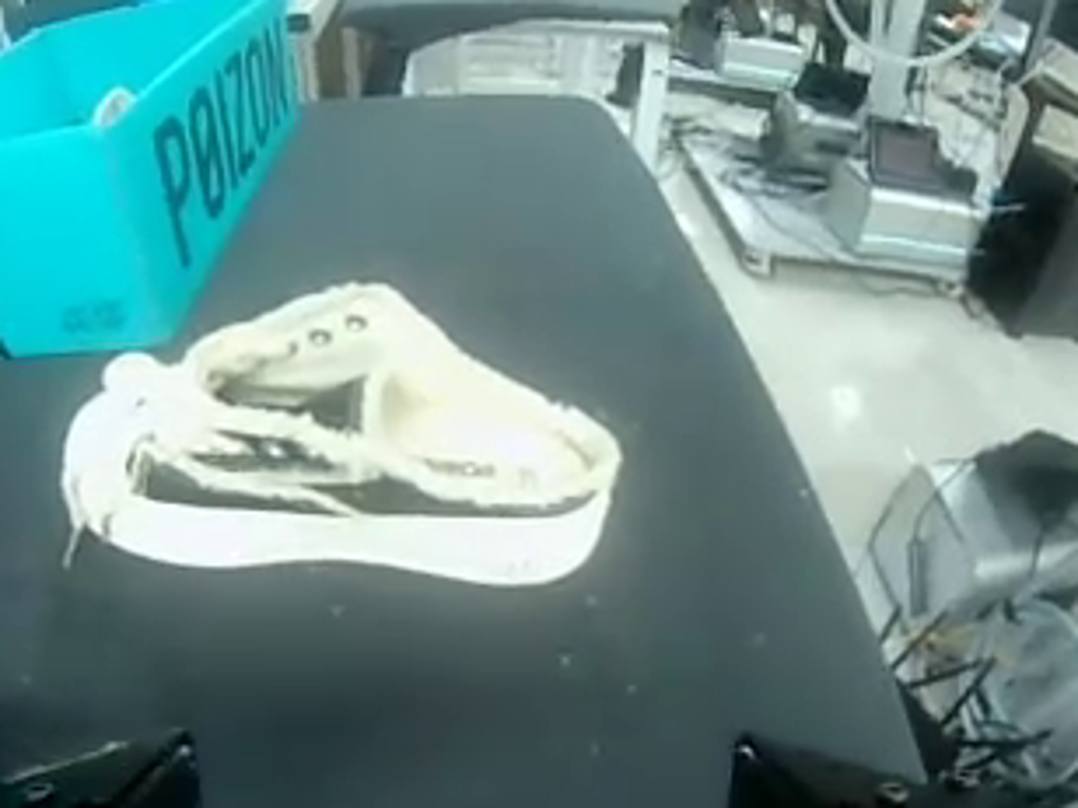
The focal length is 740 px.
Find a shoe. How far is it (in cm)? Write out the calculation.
Position in the image: (446, 498)
Edge pixels: (335, 556), (351, 287)
Apparent size = √((351 − 335)² + (556 − 287)²) = 269 px
Real size ≈ 11.8 cm
Distance from the camera = focal length × real size / apparent size = 740 × 11.8 / 269 = 32.5 cm
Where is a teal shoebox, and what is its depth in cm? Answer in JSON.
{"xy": [40, 215], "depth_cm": 36.1}
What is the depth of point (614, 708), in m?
0.29
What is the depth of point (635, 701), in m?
0.29
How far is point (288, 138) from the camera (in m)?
0.68
